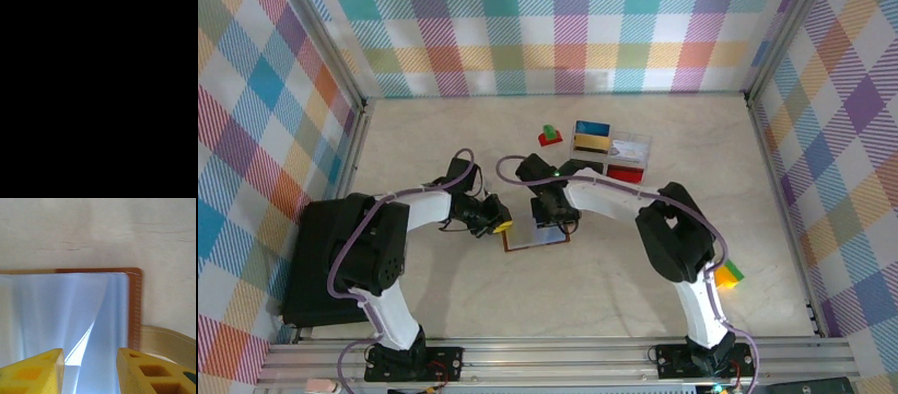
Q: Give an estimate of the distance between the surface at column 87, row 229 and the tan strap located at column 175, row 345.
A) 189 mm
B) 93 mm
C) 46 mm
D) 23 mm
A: B
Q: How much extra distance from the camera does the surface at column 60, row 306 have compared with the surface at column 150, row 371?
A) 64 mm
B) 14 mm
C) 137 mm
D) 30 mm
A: D
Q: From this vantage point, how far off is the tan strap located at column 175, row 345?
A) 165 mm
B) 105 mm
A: B
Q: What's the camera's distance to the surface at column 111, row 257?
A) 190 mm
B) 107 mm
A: B
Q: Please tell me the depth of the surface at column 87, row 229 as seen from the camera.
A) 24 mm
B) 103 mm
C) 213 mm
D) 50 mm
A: B
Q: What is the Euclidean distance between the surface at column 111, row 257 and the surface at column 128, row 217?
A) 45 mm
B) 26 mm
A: B
